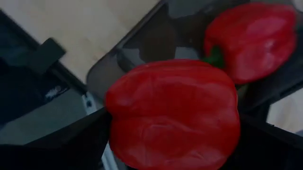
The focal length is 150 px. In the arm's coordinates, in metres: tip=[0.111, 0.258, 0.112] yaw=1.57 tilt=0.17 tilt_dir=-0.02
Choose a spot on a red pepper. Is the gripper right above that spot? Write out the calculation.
Red pepper: pixel (172, 113)
Where the gripper would land: (167, 112)
Offset right in the image ~ 0.000 m
Offset up in the image ~ 0.020 m
Image right, in the arm's axes = (cos(yaw), sin(yaw)) = (cos(1.57), sin(1.57)) = (0.001, 1.000)
Image up, in the arm's axes = (-sin(yaw), cos(yaw)) = (-1.000, 0.001)
Move = offset right * image right + offset up * image up = 0.000 * (0.001, 1.000) + 0.020 * (-1.000, 0.001) = (-0.020, 0.000) m
New position = tip + move = (0.111, 0.258) + (-0.020, 0.000) = (0.091, 0.258) m
Distance to move = sqrt((-0.020)**2 + 0.000**2) = 0.02000 m
Lined up (within 0.02 m)? 0.02000 >= 0.02, so no
